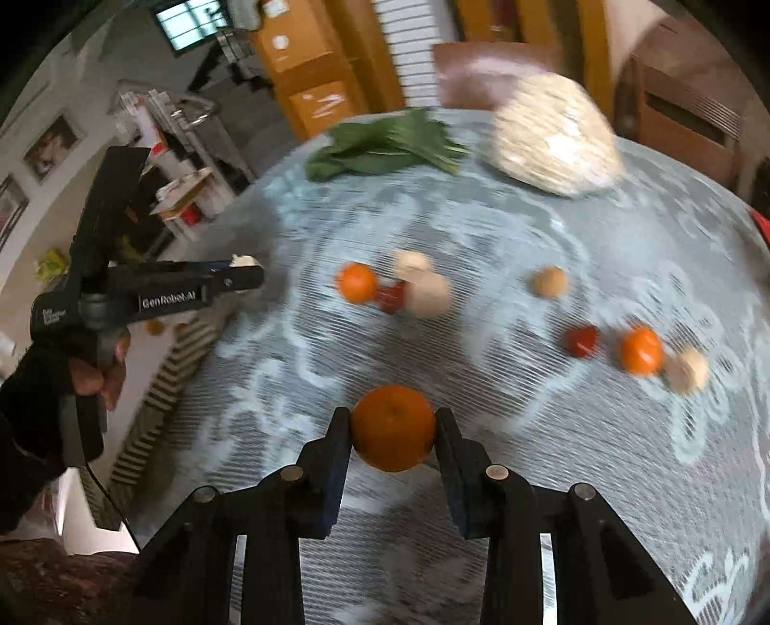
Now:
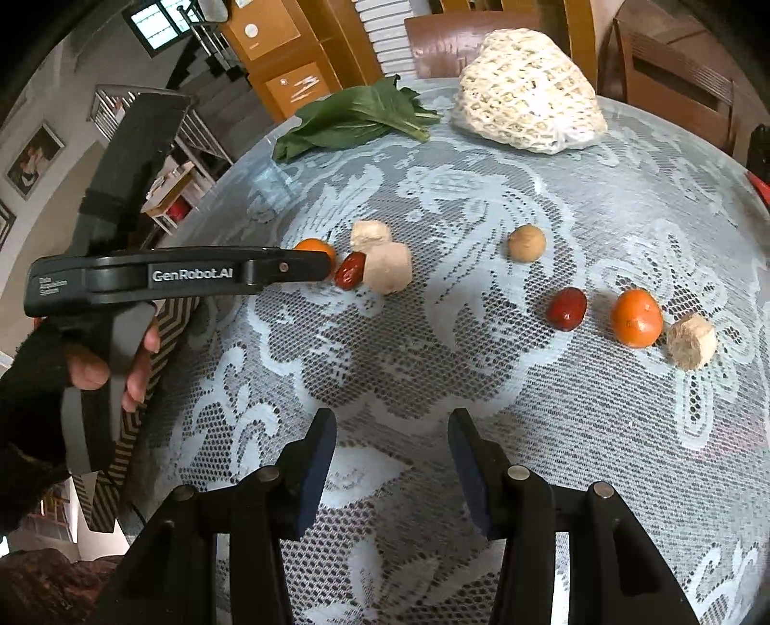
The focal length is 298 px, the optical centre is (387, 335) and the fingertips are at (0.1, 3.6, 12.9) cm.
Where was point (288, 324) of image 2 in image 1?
[328, 341]
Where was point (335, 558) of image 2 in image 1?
[367, 559]
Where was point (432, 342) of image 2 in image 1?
[466, 365]
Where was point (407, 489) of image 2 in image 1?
[441, 495]
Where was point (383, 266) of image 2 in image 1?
[423, 294]
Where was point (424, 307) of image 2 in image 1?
[458, 334]
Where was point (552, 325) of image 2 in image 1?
[569, 354]
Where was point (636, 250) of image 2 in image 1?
[642, 289]
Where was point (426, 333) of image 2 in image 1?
[461, 357]
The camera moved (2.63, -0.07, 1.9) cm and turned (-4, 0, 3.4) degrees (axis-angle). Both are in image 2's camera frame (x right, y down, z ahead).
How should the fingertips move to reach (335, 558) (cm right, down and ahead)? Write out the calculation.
Same point in image 1: (367, 559)
Lens distortion: too large to triangulate
Depth by eye ~ 13.2 cm
Right of the camera ~ -2.9 cm
Down from the camera ~ 12.7 cm
Offset = (right, down, depth) - fingertips = (-2.9, 12.7, 13.2) - (0.1, 3.6, 12.9) = (-3.0, 9.1, 0.3) cm
Would the fingertips close on that exact spot? no
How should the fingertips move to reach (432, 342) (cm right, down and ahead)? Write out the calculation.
Same point in image 1: (466, 365)
Lens distortion: small
Corrected for the turn = (466, 365) rotated by (4, 0, -3.4) degrees = (467, 339)
Shift in x = 467 - 432 = 35 px
Pixels from centre = 467 - 387 = 80 px
Depth = (focal length * move right - pixels from centre * move ahead) / shift = (298 * 2.63 - 80 * 1.9) / 35 = (783.74 - 152) / 35 = 631.74 / 35 = 18.0 cm
Right of the camera = (x - centre x) * depth / focal length = (432 - 387) * 18.0 / 298 = 2.7 cm
Down from the camera = (y - centre y) * depth / focal length = (342 - 335) * 18.0 / 298 = 0.4 cm
Offset = (right, down, depth) - fingertips = (2.7, 0.4, 18.0) - (0.1, 3.6, 12.9) = (2.6, -3.2, 5.1) cm
Would the fingertips close on that exact spot? no
